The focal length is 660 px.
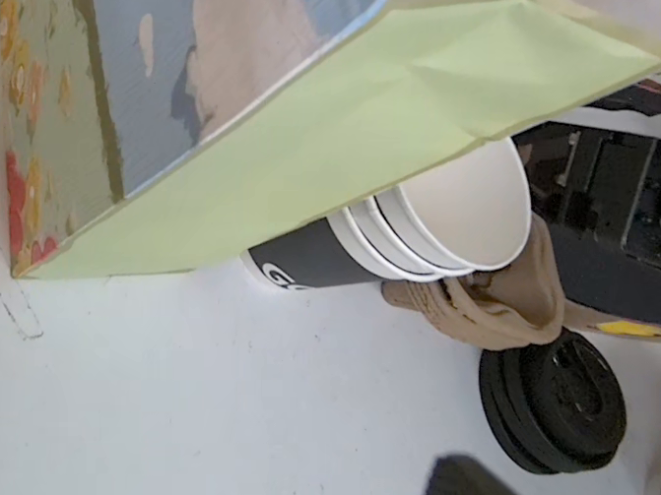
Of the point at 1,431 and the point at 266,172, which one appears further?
the point at 1,431

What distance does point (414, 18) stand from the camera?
0.484 ft

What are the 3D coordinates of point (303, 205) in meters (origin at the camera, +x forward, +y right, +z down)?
(0.281, -0.012, -0.016)

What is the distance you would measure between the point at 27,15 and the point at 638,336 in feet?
1.74

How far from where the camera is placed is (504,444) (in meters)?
0.53

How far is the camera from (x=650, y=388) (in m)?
0.66

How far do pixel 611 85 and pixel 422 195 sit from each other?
0.401ft

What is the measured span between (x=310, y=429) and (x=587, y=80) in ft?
0.90

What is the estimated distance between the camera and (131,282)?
366 millimetres

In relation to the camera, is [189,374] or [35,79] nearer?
[35,79]

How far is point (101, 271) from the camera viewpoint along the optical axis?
33.3 cm

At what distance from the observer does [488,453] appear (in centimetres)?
52.2

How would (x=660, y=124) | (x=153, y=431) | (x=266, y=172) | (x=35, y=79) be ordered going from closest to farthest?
(x=266, y=172), (x=35, y=79), (x=153, y=431), (x=660, y=124)

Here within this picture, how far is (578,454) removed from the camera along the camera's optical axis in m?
0.52

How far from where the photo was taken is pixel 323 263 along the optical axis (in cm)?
38.2

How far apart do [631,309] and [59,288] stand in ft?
1.36

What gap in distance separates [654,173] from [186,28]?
0.29 m

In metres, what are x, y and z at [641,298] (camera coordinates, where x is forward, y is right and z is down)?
(0.590, 0.207, 0.026)

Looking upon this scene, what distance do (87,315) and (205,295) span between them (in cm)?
7.6

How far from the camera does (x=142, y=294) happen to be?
0.37 metres

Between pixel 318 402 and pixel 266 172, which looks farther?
pixel 318 402

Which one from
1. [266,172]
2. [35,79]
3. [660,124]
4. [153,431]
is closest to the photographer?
[266,172]

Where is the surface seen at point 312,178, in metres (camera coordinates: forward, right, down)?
(0.250, -0.008, -0.024)
